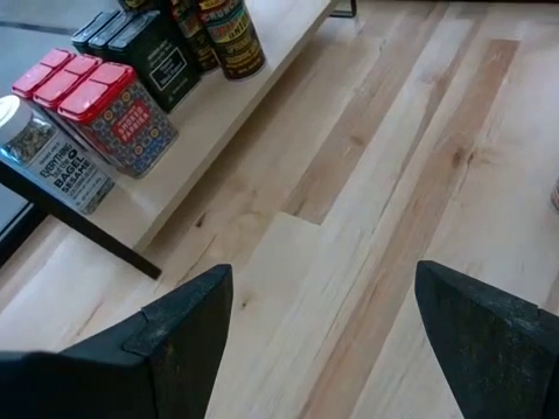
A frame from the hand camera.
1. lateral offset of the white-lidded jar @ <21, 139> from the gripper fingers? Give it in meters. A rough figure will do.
Left: 0.21 metres
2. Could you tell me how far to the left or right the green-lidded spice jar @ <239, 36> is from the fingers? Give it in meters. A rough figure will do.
Left: 0.06 metres
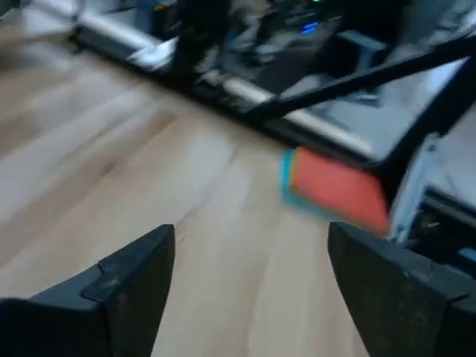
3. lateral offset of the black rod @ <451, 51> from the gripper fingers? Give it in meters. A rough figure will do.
Right: 0.27 metres
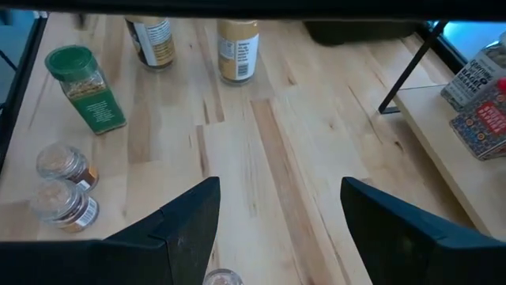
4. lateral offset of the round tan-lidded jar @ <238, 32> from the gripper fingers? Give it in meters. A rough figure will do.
Left: 0.04 metres
